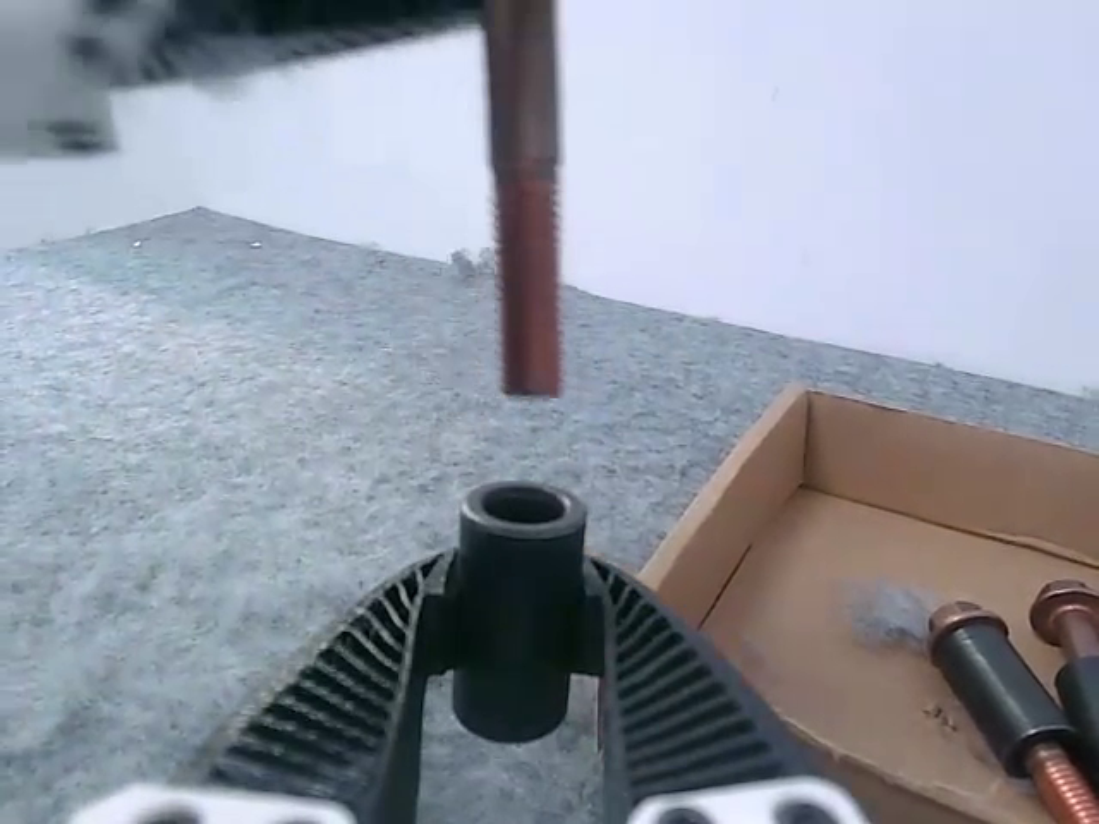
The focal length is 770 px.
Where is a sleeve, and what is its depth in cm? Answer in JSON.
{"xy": [516, 611], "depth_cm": 11.4}
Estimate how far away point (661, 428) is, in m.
0.32
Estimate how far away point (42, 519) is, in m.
0.27
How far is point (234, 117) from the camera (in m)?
0.59
